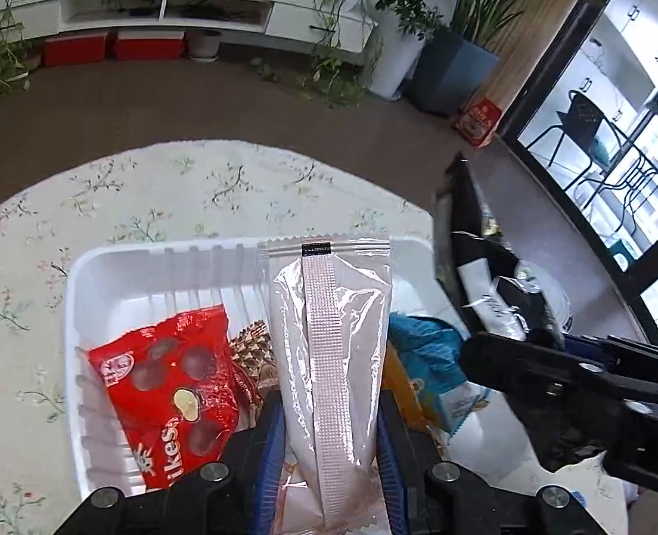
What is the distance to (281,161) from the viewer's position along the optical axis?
39.1 cm

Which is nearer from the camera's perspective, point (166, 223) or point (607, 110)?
point (166, 223)

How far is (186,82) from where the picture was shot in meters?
1.405

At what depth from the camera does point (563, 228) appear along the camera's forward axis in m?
1.933

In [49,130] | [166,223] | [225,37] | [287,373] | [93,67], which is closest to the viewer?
[287,373]

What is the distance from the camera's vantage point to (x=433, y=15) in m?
1.601

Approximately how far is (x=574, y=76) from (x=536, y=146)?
683 mm

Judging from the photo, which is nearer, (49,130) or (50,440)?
(50,440)

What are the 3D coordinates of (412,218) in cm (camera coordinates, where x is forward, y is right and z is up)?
(42.3, 9.7, 5.8)

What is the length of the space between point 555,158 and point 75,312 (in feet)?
9.675

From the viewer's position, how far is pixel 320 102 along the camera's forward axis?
5.367 ft

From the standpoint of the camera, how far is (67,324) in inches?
6.66

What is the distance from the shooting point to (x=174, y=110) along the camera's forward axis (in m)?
1.244

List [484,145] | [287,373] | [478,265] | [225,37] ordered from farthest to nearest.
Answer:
[484,145], [225,37], [478,265], [287,373]

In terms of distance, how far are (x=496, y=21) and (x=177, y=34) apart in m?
1.700

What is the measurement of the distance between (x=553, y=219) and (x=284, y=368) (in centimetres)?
231.6

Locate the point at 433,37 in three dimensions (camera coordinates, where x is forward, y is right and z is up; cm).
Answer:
(175.4, 58.2, 132.9)

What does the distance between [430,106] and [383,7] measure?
2.204 ft

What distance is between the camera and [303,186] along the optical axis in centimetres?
38.1

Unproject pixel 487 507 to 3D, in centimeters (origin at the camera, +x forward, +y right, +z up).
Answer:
(5.8, 3.3, -4.8)

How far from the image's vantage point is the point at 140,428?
0.503 feet

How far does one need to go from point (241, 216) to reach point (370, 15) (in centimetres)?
183.2
